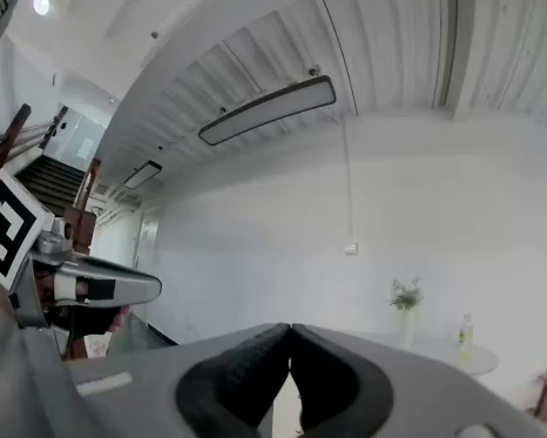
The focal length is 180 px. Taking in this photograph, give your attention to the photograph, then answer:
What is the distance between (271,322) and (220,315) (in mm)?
627

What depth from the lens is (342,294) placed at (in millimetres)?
1098

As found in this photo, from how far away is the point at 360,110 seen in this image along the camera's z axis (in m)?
1.398

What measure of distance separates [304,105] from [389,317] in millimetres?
1500

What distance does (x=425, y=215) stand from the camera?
0.936m

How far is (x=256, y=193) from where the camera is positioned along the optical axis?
5.835ft

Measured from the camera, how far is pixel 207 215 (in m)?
2.129

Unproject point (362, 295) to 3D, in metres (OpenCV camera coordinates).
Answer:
(0.584, 0.503, 1.024)

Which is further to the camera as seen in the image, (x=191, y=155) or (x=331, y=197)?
(x=191, y=155)

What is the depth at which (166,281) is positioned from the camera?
2.335m

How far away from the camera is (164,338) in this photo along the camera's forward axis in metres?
2.076

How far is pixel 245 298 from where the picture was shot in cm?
151.0

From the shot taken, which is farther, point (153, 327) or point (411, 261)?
point (153, 327)

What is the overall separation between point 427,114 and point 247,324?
242.0cm

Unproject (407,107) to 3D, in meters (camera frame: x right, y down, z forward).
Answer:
(1.143, -1.016, 1.187)

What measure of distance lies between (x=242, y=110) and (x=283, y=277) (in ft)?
4.269

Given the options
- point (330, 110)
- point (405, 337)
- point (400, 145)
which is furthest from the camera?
point (330, 110)

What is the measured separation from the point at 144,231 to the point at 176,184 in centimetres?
131.0

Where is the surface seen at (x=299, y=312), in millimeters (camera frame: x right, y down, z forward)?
(191, 706, 1215)

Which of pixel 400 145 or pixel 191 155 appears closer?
pixel 400 145

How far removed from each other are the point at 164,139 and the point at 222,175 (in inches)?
36.09

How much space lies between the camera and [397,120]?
3.971 ft

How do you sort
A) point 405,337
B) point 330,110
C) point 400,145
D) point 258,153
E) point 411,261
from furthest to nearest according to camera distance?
point 258,153 > point 330,110 > point 400,145 > point 411,261 > point 405,337
